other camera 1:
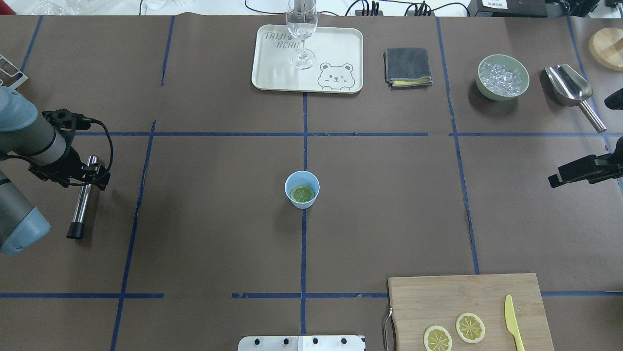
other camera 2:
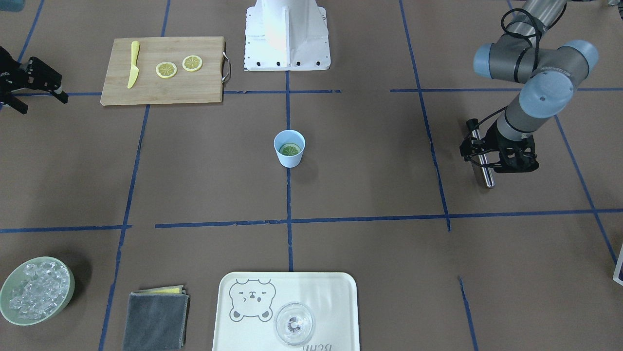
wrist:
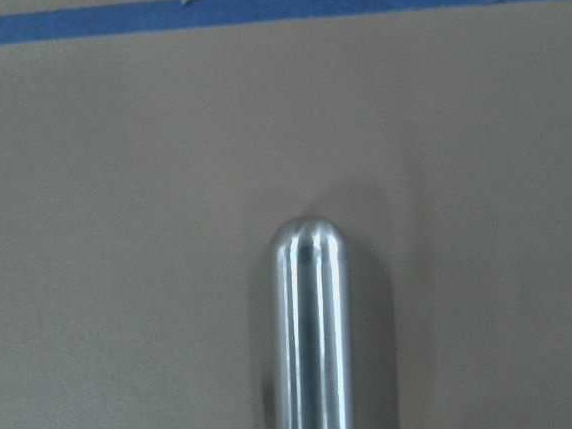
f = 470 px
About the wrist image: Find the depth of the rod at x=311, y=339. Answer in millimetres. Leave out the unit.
139

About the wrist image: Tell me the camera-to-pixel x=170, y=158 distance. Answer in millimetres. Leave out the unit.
158

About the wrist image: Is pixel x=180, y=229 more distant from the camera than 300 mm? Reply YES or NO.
NO

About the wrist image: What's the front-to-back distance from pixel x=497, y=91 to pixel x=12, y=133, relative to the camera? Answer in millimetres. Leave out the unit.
24

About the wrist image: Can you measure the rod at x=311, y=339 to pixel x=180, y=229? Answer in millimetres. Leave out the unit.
58

